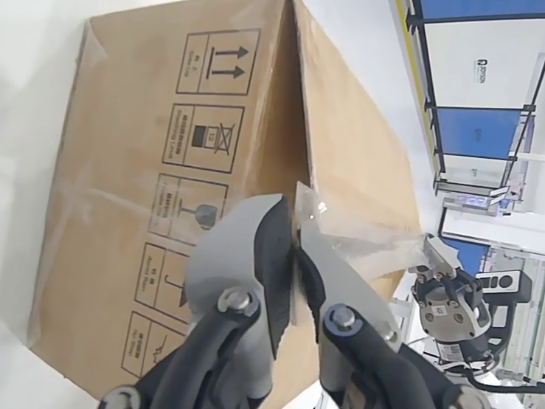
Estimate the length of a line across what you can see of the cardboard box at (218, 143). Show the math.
Real size ≈ 23.4 cm
Endpoints: (44, 236), (351, 73)
Size in pixels = sqrt((351 - 44)^2 + (236 - 73)^2) = 348 px
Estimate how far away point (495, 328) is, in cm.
44.2
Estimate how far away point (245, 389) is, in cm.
9.2
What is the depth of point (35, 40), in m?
0.213
